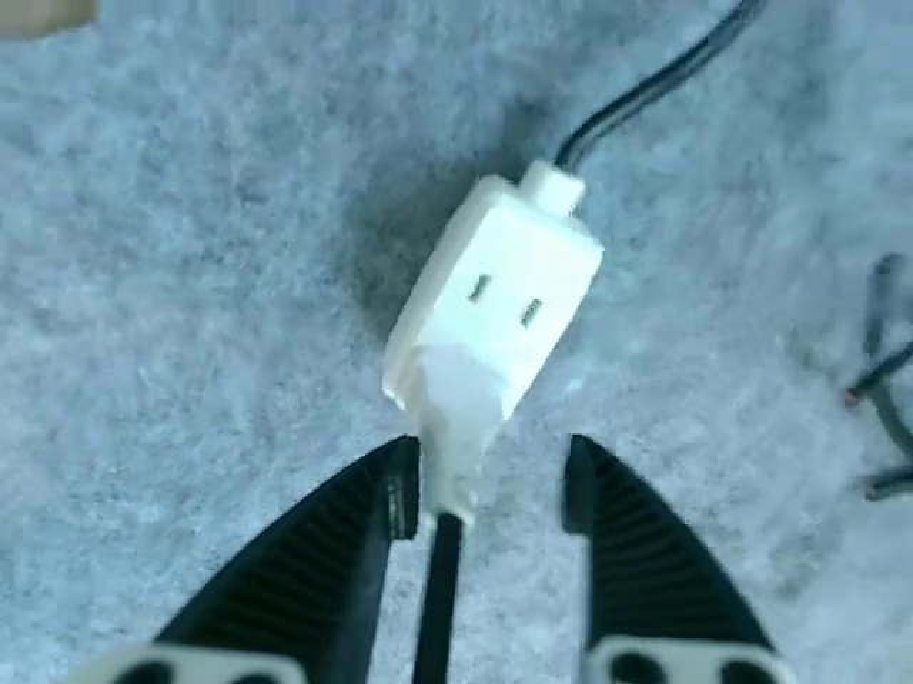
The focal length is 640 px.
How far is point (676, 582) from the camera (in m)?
0.09
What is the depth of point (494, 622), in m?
0.18
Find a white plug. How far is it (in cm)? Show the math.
Pixel: (505, 278)
Edges: (408, 299), (540, 365)
Size in the image = √((540 − 408)² + (365 − 299)²) = 148 px
Actual size ≈ 3.1 cm
Depth = focal length × actual size / size in the image = 640 × 3.1 / 148 = 13.4 cm
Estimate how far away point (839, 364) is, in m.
0.16
